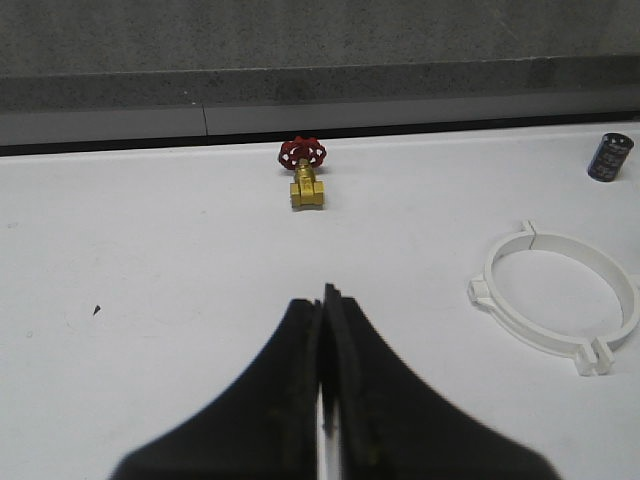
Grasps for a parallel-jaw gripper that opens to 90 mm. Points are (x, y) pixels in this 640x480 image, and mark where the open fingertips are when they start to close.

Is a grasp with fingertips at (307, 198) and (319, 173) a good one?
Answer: No

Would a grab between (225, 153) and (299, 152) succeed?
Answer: No

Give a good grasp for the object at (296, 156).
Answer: [[286, 183], [325, 185]]

